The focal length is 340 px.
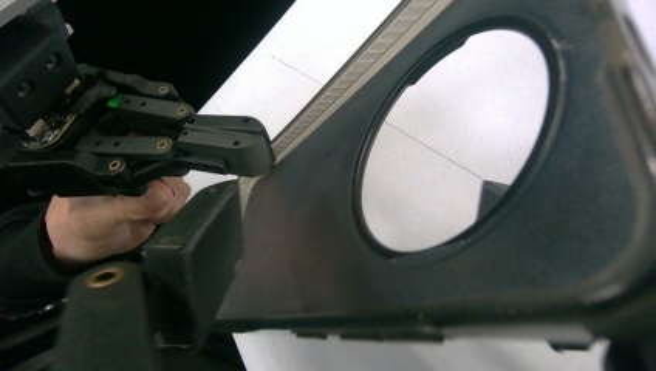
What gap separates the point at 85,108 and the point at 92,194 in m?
0.042

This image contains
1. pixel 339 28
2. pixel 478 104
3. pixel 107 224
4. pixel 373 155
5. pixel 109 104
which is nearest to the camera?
pixel 109 104

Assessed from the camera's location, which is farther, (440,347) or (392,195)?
(392,195)

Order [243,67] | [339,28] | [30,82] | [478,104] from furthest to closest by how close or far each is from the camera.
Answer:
1. [243,67]
2. [339,28]
3. [478,104]
4. [30,82]

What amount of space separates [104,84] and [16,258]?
0.147 m

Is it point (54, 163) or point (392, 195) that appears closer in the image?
point (54, 163)

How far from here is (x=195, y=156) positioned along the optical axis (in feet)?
0.519

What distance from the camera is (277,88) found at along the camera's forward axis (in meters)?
0.379

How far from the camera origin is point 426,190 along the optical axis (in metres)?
0.222

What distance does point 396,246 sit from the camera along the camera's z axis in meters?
0.216

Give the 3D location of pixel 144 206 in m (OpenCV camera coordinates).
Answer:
(-0.101, 0.012, 0.186)

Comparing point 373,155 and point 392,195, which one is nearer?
point 392,195

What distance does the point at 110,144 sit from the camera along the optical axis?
0.513ft

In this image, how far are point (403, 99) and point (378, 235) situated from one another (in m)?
0.113

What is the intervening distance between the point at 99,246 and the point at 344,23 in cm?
30.7

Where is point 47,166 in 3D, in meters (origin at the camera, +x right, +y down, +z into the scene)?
(-0.126, -0.008, 0.150)

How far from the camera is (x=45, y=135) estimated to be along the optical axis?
0.154 metres

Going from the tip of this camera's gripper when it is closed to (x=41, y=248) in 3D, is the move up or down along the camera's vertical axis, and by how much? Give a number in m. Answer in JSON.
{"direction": "down", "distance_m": 0.035}

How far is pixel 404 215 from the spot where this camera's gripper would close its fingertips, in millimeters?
119

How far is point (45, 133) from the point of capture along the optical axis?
6.09 inches

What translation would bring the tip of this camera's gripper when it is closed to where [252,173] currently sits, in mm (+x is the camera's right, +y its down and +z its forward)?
(-45, -12, 50)

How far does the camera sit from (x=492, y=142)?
211mm

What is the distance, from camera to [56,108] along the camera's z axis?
0.159 metres

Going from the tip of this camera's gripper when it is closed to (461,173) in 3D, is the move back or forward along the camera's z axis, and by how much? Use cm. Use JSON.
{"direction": "forward", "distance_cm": 10.1}

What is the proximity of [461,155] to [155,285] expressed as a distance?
198 mm

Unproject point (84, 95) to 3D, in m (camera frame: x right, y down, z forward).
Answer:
(-0.120, -0.044, 0.165)

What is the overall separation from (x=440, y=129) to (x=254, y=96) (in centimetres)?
24.1
